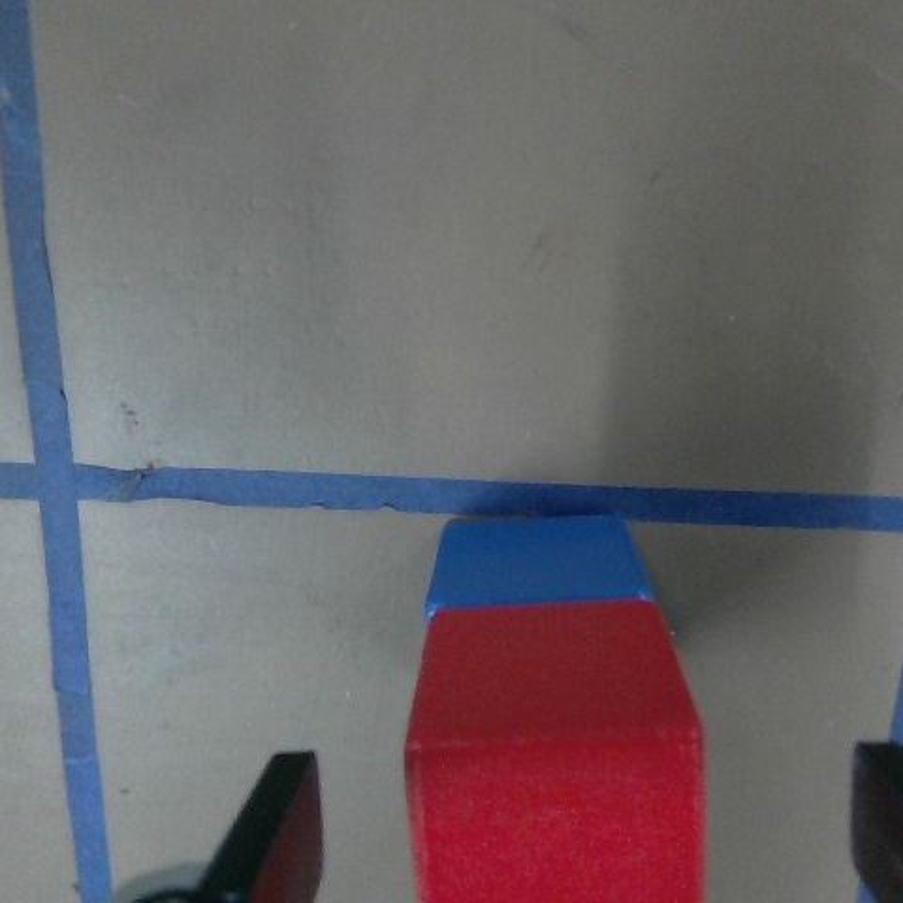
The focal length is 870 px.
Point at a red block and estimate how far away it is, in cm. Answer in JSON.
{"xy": [554, 755], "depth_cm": 14.2}
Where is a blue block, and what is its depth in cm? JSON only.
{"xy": [535, 561], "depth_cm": 20.6}
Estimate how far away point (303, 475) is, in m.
0.23
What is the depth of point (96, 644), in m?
0.24
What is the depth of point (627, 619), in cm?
18.0
